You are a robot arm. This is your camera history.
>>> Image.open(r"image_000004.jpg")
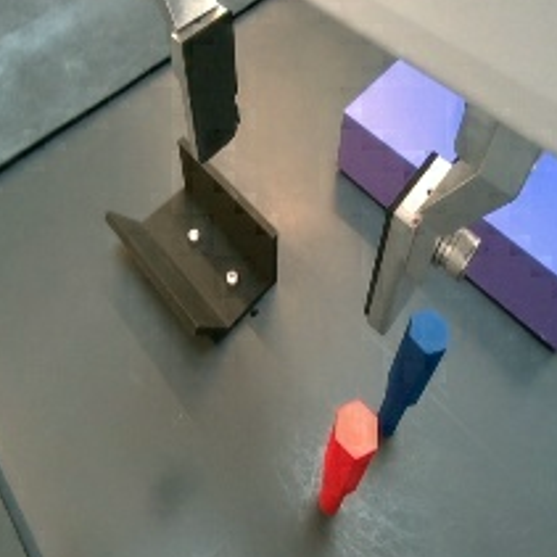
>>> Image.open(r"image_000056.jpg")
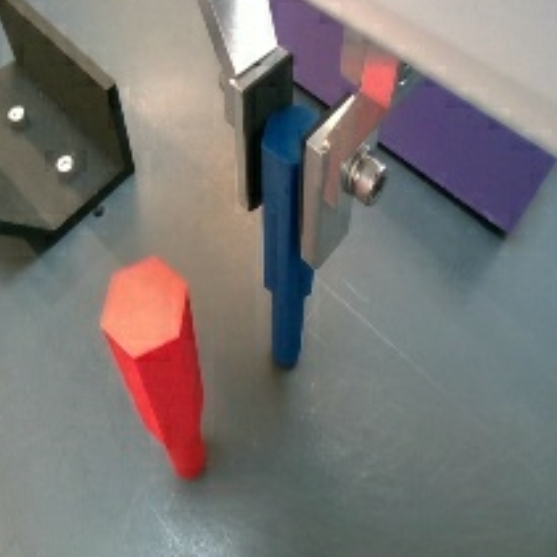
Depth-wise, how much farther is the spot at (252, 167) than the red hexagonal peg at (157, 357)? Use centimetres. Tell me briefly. 4 cm.
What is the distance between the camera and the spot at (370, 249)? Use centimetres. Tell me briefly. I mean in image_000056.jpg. Around 24 cm.
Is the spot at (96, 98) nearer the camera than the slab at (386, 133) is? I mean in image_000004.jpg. no
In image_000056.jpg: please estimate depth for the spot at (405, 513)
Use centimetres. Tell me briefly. Around 18 cm.
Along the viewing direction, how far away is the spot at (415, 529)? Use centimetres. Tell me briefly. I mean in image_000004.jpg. Close to 27 cm.
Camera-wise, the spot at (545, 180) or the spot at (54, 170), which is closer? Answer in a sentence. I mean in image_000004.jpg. The spot at (545, 180) is closer to the camera.
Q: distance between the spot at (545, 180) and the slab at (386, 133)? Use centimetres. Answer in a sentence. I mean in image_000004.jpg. I get 13 cm.
